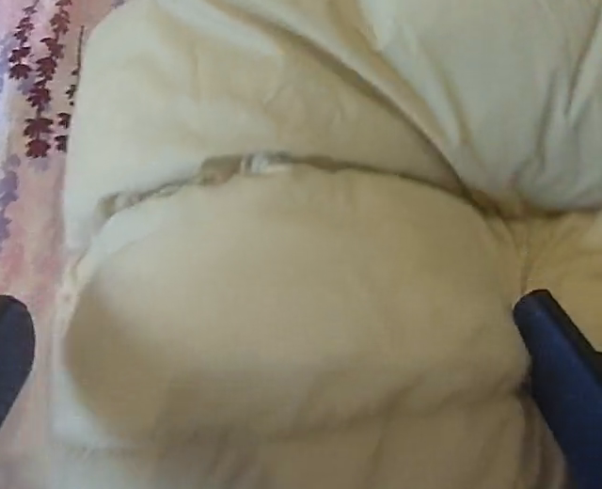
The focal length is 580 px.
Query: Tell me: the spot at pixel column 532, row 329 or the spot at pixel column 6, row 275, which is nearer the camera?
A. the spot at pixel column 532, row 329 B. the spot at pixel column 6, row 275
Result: A.
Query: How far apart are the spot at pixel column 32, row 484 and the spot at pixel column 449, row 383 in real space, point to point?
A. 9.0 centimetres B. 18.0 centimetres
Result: A.
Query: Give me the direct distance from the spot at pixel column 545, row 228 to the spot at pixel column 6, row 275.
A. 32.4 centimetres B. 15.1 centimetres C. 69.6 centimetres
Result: B.
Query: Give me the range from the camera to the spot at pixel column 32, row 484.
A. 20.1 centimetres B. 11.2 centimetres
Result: B.
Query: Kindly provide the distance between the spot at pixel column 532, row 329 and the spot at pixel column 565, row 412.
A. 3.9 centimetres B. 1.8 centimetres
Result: B.
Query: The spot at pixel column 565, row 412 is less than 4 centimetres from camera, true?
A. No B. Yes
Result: A.
